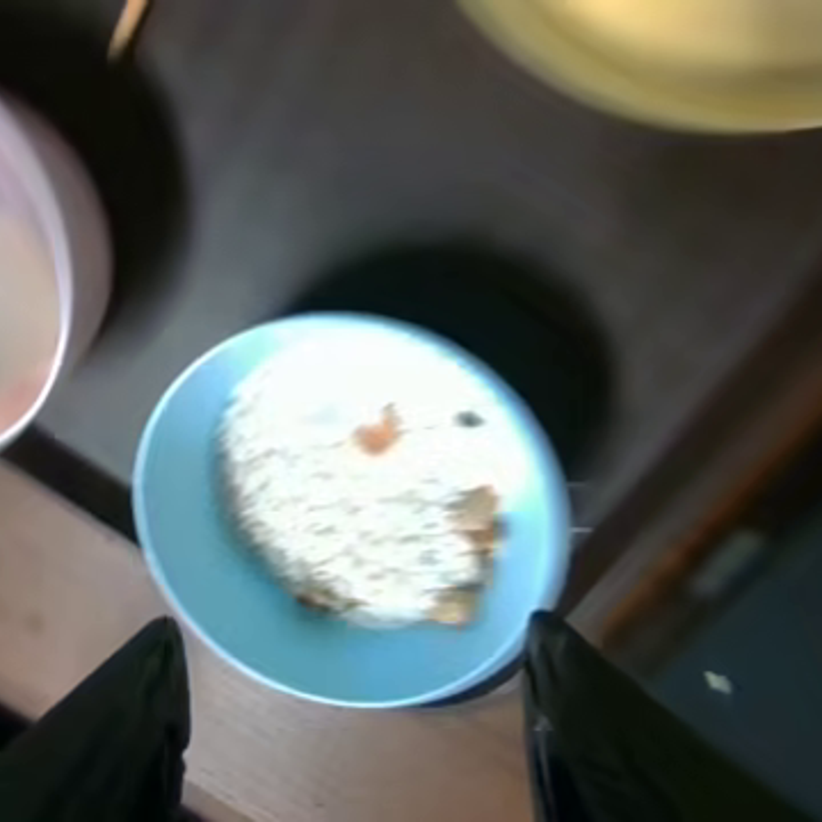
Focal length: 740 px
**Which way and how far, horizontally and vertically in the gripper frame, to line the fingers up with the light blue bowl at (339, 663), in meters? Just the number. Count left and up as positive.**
(0.001, -0.103)

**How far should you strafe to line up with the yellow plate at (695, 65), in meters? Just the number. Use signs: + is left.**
-0.090

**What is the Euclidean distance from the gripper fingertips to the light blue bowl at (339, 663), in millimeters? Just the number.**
151

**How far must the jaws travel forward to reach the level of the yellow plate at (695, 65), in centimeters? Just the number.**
13.6

